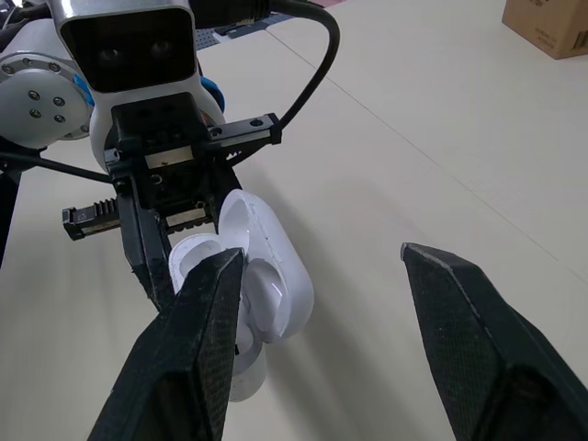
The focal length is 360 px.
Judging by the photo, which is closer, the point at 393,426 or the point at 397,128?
the point at 393,426

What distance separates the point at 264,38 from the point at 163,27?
0.513 metres

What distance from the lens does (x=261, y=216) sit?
9.4 cm

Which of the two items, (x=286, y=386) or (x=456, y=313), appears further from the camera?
(x=286, y=386)

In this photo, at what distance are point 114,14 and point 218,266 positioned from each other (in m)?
0.088

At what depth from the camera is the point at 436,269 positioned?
0.081 meters

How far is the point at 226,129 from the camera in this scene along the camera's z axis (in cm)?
15.8

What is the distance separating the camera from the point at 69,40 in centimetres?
11.3

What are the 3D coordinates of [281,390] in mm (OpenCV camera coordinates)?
(-8, 96, 203)

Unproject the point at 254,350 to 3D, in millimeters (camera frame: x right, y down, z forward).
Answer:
(-11, 34, 95)

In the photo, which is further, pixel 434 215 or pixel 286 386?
pixel 434 215

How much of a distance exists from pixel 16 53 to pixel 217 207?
14.5 cm

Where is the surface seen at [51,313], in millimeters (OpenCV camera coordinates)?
(-173, 66, 254)

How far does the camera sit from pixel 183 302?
70 millimetres

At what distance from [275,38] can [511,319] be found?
1.974 feet

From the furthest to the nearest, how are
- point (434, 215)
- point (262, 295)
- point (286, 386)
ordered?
point (434, 215) > point (286, 386) > point (262, 295)

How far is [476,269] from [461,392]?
2.4 cm

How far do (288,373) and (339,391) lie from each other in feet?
0.102

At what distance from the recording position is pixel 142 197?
141 millimetres

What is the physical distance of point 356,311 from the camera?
230 millimetres

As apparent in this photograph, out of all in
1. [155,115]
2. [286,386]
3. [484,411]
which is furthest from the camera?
[286,386]

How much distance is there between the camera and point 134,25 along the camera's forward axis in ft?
0.380

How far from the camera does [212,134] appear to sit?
0.156m
